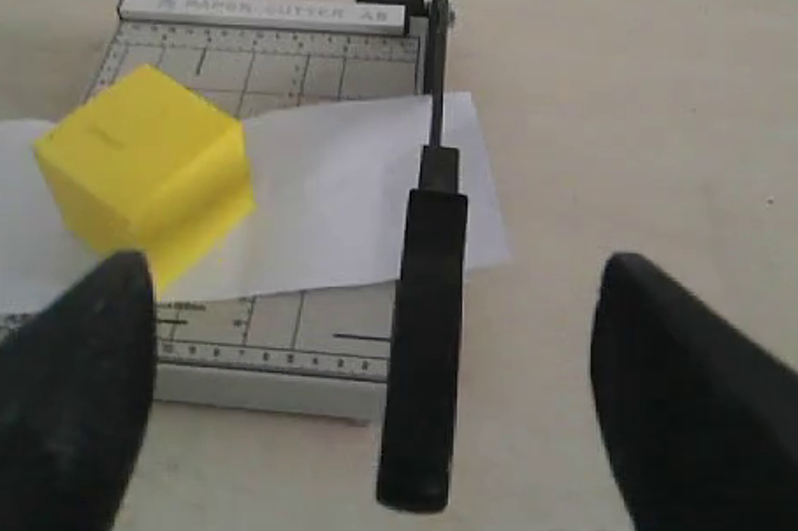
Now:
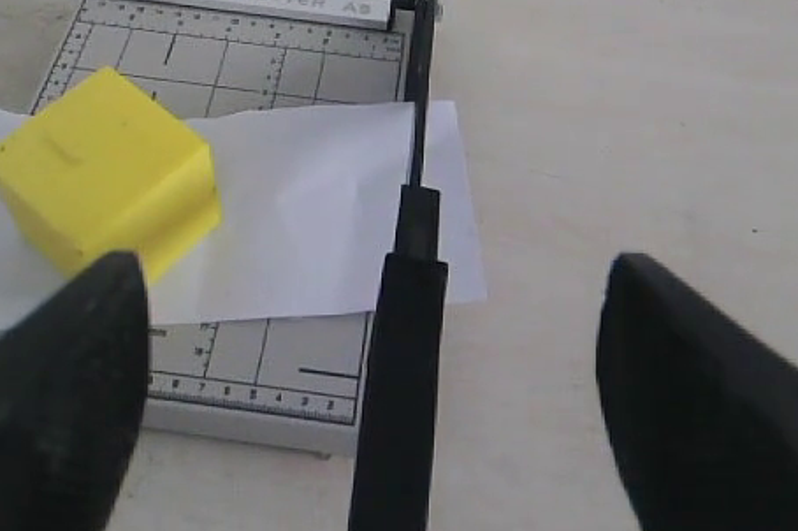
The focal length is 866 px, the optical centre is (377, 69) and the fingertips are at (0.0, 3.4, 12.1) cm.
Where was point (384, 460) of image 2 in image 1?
[411, 380]
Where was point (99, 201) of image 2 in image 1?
[142, 177]
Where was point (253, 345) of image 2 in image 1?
[289, 315]
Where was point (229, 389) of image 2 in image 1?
[267, 355]
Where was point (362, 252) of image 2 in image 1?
[388, 229]
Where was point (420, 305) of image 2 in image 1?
[443, 225]
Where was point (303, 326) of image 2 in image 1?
[336, 296]
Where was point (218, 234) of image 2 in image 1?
[252, 218]
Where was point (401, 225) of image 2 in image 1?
[423, 175]
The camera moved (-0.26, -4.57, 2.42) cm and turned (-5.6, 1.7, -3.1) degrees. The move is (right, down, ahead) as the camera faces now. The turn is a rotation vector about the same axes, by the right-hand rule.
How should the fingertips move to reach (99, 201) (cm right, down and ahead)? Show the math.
Same point in image 1: (142, 177)
Lens distortion: small
Without the rotation = (142, 177) rotated by (5.6, -1.7, 3.1) degrees = (113, 79)
Shift in y = 79 - 201 = -122 px
Pixels from centre = 79 - 69 = 10 px
Depth = (focal length · move down - pixels from centre · move ahead) / shift = (866 · (-4.57) - 10 · 2.42) / (-122) = (-3957.62 - 24.2) / (-122) = -3981.82 / (-122) = 32.6 cm
Right of the camera = (x - centre x) · depth / focal length = (99 - 377) · 32.6 / 866 = -10.5 cm
Down from the camera = (y - centre y) · depth / focal length = (201 - 69) · 32.6 / 866 = 5.0 cm
Offset = (right, down, depth) - fingertips = (-10.5, 5.0, 32.6) - (0.0, 3.4, 12.1) = (-10.5, 1.6, 20.5) cm
Would the fingertips close on that exact spot? no
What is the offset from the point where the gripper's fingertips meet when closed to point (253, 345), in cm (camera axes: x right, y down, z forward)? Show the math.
Same point in image 1: (289, 315)
Lens distortion: small
Without the rotation = (289, 315) rotated by (5.6, -1.7, 3.1) degrees = (255, 221)
Shift in y = 221 - 345 = -124 px
Pixels from centre = 221 - 69 = 152 px
Depth = (focal length · move down - pixels from centre · move ahead) / shift = (866 · (-4.57) - 152 · 2.42) / (-124) = (-3957.62 - 367.84) / (-124) = -4325.46 / (-124) = 34.9 cm
Right of the camera = (x - centre x) · depth / focal length = (253 - 377) · 34.9 / 866 = -5.0 cm
Down from the camera = (y - centre y) · depth / focal length = (345 - 69) · 34.9 / 866 = 11.1 cm
Offset = (right, down, depth) - fingertips = (-5.0, 11.1, 34.9) - (0.0, 3.4, 12.1) = (-5.0, 7.7, 22.8) cm
Would the fingertips close on that exact spot? no
